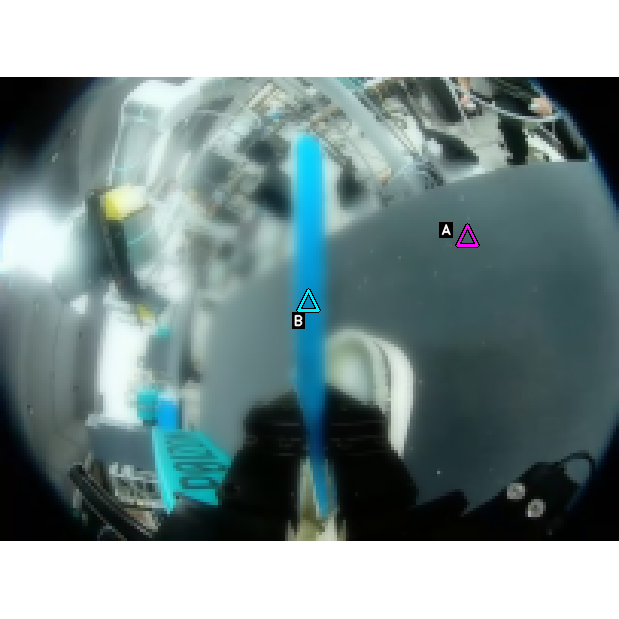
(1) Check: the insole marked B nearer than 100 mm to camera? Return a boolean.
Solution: true
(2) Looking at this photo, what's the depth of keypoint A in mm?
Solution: approx. 141 mm
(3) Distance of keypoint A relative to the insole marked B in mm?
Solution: approx. 176 mm
